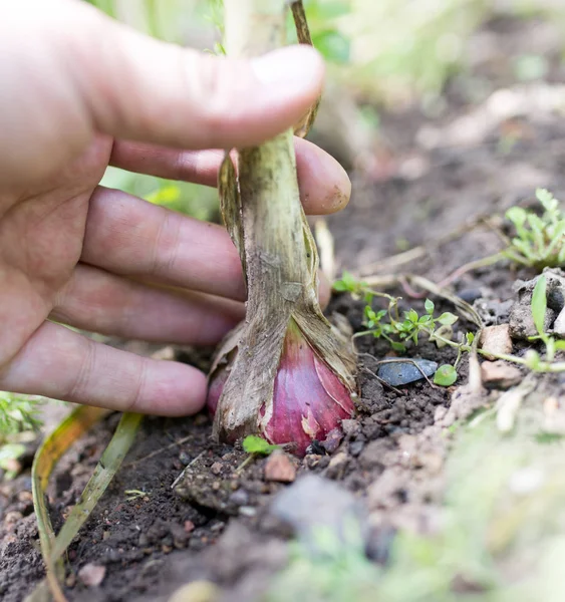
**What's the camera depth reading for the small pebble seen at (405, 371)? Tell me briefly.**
The camera is 23.9 cm from the small pebble seen at (405, 371).

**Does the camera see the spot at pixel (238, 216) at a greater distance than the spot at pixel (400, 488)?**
Yes

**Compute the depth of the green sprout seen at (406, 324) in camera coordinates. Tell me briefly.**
The green sprout seen at (406, 324) sits about 24.1 cm away.

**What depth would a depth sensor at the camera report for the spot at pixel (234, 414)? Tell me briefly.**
About 23.5 cm.

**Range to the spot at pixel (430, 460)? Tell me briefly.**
I'd say 20.0 cm.

